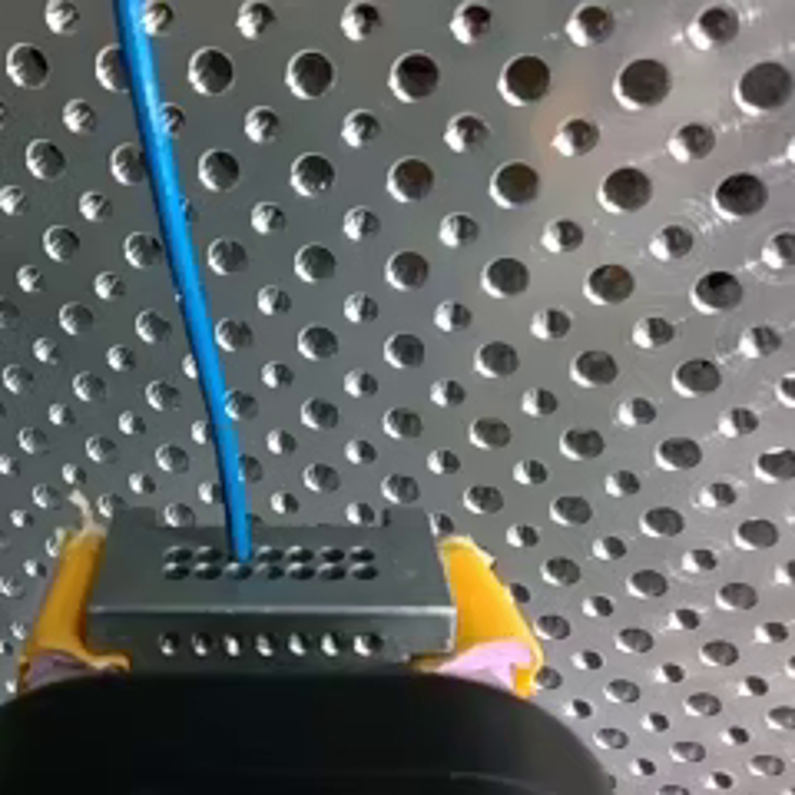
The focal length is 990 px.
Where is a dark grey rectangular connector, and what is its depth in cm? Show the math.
Location: (336, 601)
Edge pixels: (94, 589), (448, 589)
Size in the image = 448 - 94 = 354 px
Physical size ≈ 3.8 cm
Distance from the camera = focal length × physical size / size in the image = 990 × 3.8 / 354 = 10.6 cm
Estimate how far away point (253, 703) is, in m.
0.082
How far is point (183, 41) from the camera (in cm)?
19.6
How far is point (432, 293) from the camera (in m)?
0.214
